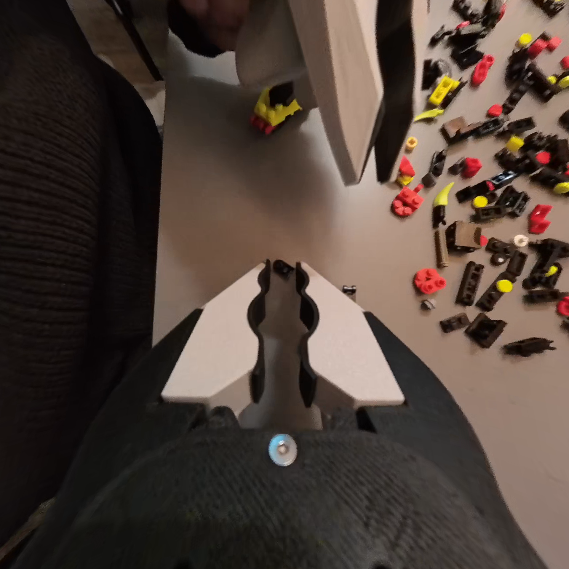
the point at (x=428, y=448) observed depth ... 5.4 centimeters
the point at (x=471, y=180) to the point at (x=485, y=201) straight line ... 1.9 centimeters
the point at (x=408, y=231) distance to camera ... 16.3 centimeters
